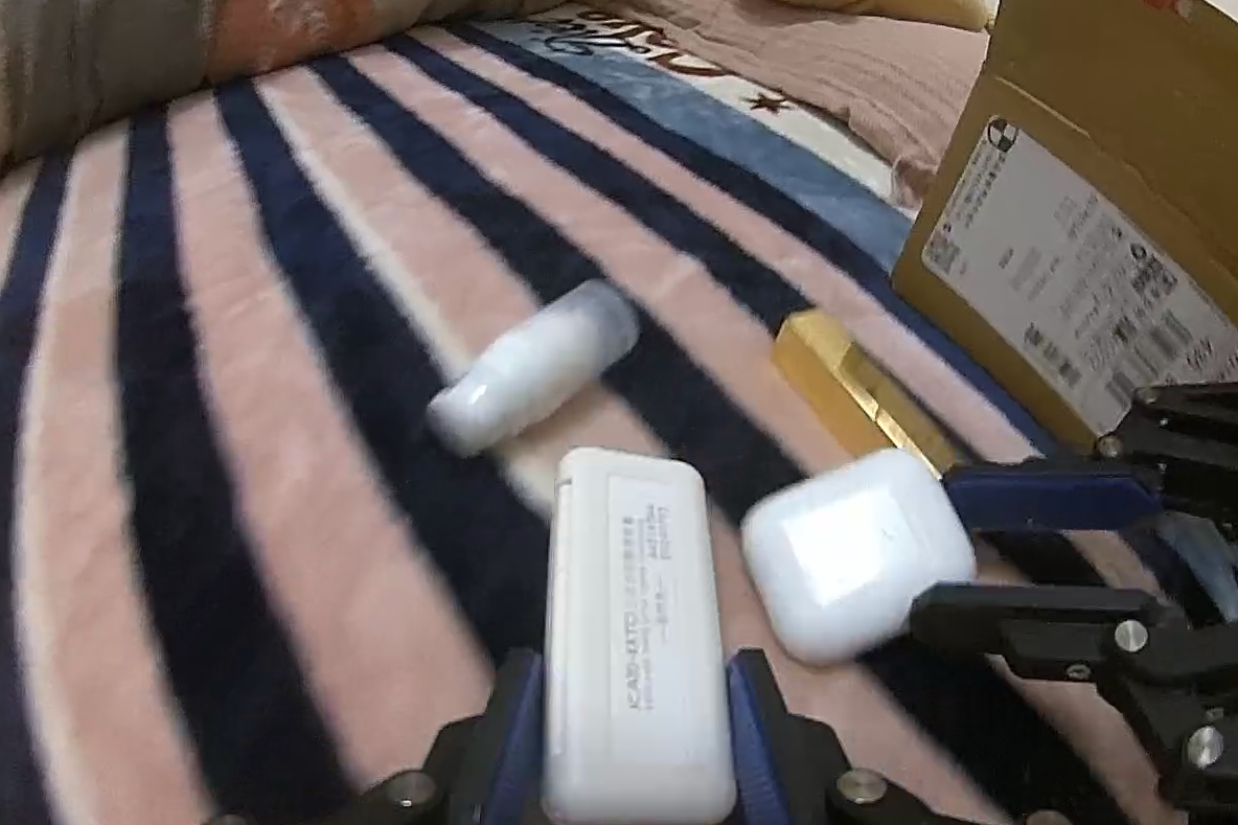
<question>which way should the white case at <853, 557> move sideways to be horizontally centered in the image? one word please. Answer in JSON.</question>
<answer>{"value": "left"}</answer>
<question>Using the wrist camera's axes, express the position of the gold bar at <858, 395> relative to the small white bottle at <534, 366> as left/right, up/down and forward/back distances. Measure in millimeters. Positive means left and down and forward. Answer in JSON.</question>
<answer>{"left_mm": -91, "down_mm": 3, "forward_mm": 23}</answer>
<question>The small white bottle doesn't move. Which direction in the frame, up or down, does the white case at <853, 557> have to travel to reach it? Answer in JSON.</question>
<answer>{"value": "up"}</answer>
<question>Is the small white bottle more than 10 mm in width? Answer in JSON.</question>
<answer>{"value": true}</answer>
